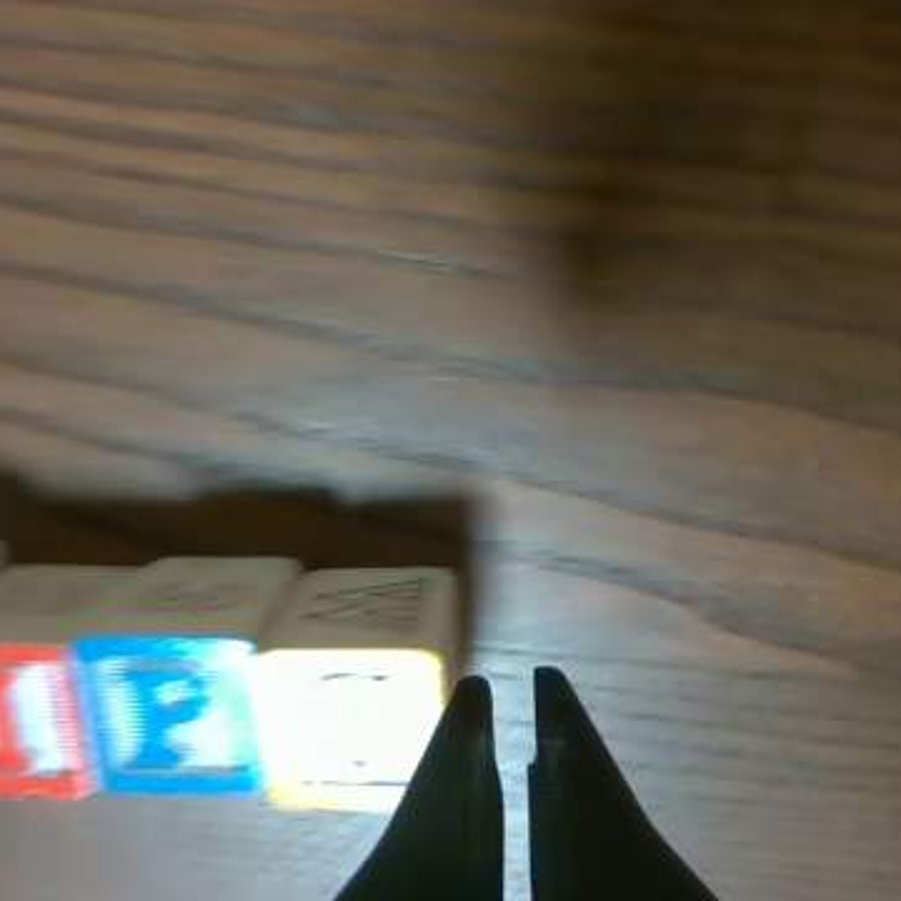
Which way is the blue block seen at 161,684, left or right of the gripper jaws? left
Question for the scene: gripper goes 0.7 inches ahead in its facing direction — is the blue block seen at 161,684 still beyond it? yes
